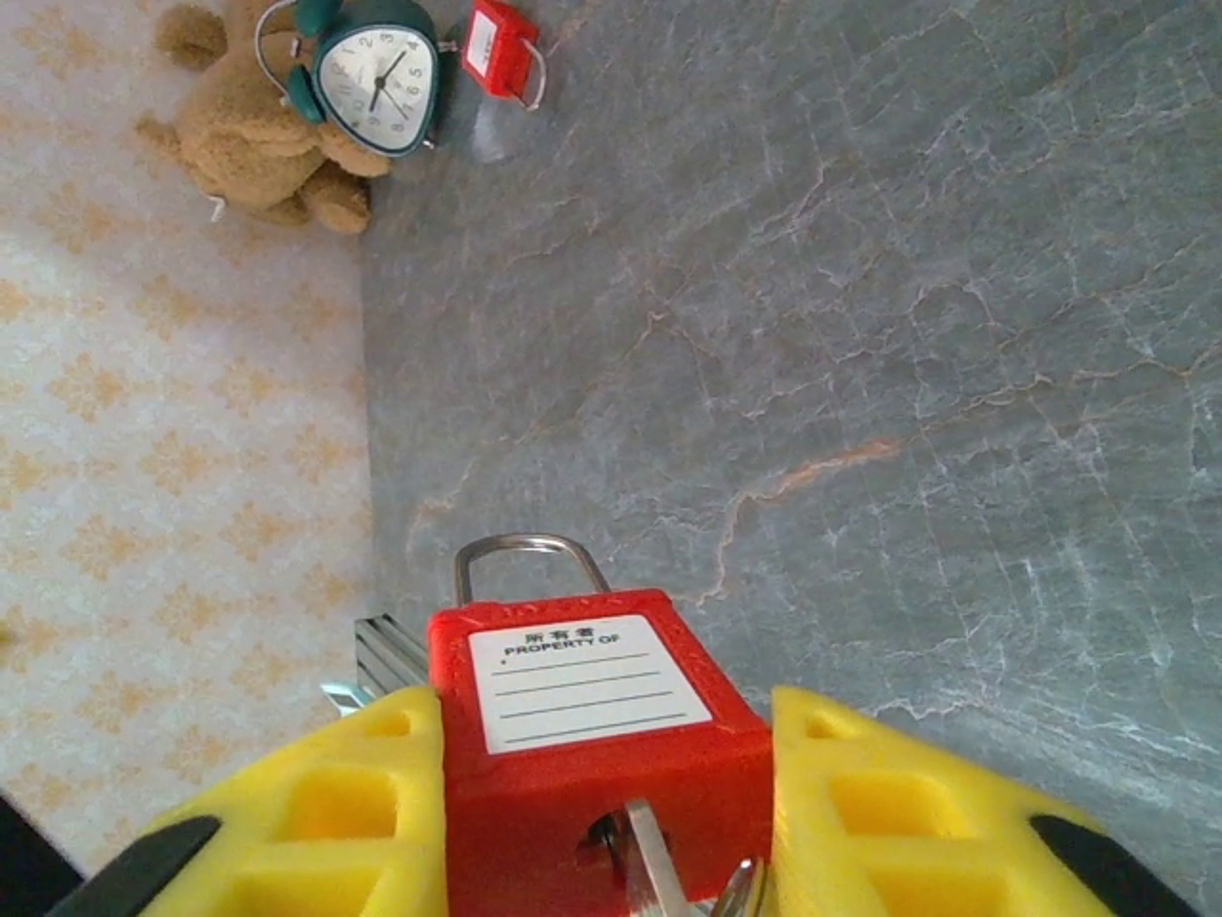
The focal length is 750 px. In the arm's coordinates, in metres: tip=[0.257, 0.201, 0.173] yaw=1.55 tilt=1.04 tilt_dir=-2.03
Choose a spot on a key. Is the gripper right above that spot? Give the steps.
Key: at (652, 858)
Spot straight below the gripper: (621, 733)
Error right in the picture ≈ 0.016 m
Error up in the picture ≈ -0.005 m
Picture right, in the arm's axes = (cos(yaw), sin(yaw)) = (cos(1.55), sin(1.55)) = (0.021, 1.000)
Picture up, in the arm's axes = (-sin(yaw), cos(yaw)) = (-1.000, 0.021)
Move = error right × picture right + error up × picture up = 0.016 × (0.021, 1.000) + (-0.005) × (-1.000, 0.021) = (0.005, 0.016) m
New position = tip + move = (0.257, 0.201) + (0.005, 0.016) = (0.262, 0.217) m
Distance to move = √(0.005² + 0.016²) = 0.017 m
Lined up (within 0.02 m)? 0.017 < 0.02, so yes
